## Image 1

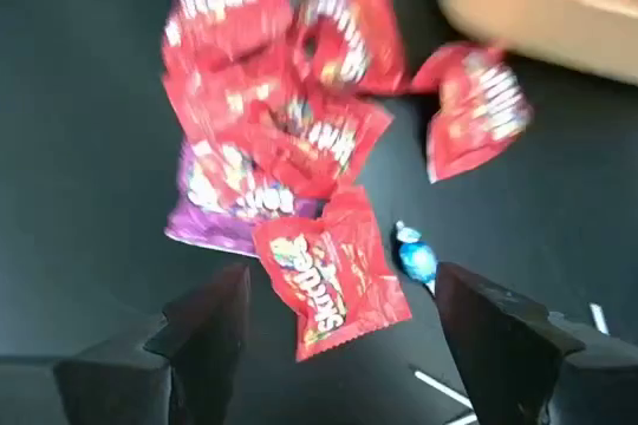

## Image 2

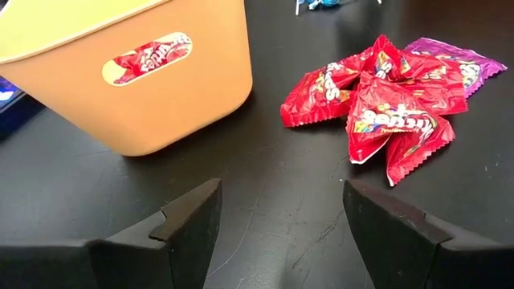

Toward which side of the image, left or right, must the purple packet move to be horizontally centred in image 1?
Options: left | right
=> right
